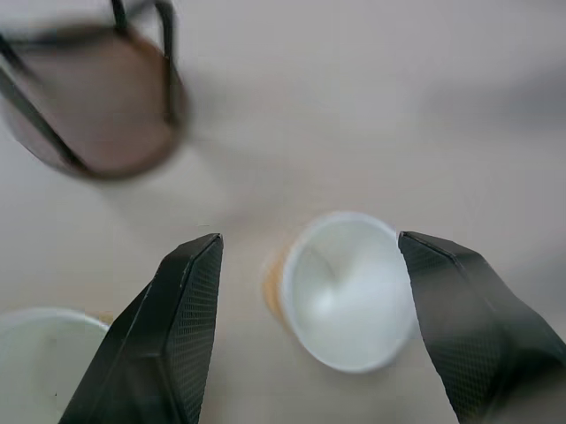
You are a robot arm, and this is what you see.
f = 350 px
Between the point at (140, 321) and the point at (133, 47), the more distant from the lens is the point at (133, 47).
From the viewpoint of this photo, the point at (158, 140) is 22.6 centimetres away.
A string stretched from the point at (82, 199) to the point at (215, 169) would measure 8.3 centimetres.
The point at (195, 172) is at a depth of 23.3 centimetres.
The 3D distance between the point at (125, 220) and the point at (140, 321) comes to 16.4 centimetres.
